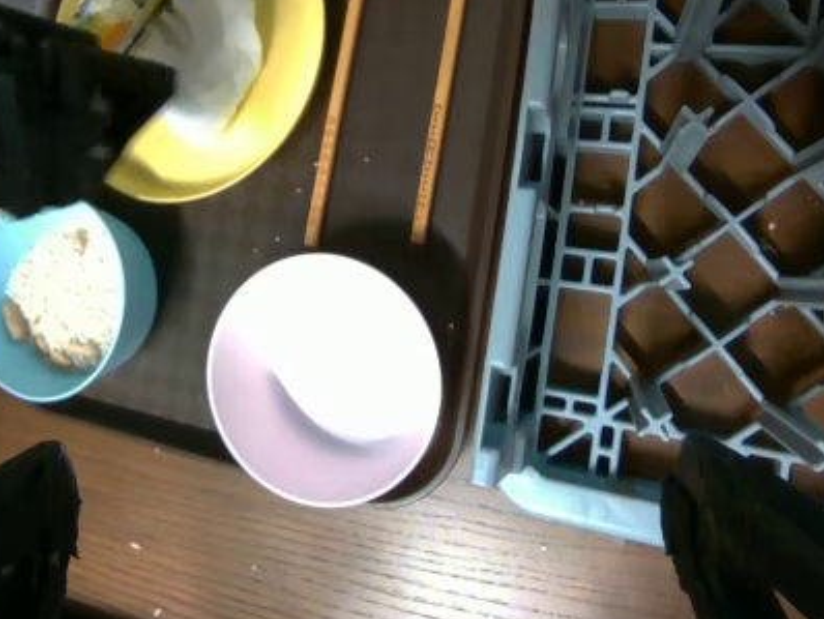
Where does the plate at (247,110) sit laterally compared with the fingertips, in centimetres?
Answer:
6.8 to the left
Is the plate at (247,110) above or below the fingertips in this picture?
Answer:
above
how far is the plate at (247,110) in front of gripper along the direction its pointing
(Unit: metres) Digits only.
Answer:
0.316
